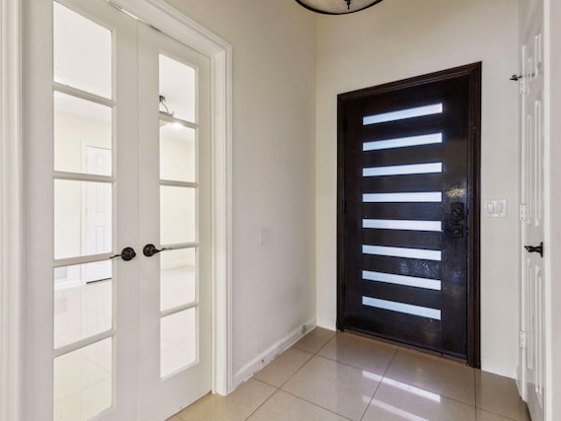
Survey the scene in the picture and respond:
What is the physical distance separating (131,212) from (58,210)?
30cm

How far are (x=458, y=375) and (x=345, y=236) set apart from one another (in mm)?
1303

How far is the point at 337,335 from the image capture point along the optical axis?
264cm

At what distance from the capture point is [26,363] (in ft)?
3.47

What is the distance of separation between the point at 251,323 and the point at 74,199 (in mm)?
1382

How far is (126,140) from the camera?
1.38 meters

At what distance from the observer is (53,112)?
1.14 m

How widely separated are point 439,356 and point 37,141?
9.44 ft

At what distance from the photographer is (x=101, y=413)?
1294mm

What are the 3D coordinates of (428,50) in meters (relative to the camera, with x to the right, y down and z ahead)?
(1.18, -1.28, 2.30)

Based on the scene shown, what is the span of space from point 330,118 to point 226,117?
1308 millimetres

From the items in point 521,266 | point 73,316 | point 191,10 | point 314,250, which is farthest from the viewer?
point 314,250

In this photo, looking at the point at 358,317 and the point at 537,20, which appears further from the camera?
the point at 358,317

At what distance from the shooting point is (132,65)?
4.59 ft

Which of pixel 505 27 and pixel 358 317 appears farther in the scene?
pixel 358 317

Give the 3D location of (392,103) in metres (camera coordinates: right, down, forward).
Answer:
(0.96, -0.92, 2.45)

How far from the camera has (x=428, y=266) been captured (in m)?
2.31

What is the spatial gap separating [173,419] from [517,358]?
228 centimetres

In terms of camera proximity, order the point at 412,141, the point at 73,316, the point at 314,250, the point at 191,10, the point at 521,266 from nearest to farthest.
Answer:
the point at 73,316 < the point at 191,10 < the point at 521,266 < the point at 412,141 < the point at 314,250

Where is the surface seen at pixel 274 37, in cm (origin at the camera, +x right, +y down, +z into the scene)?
(-5, -137, 225)

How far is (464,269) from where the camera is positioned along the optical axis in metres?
2.18

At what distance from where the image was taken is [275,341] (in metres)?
2.29
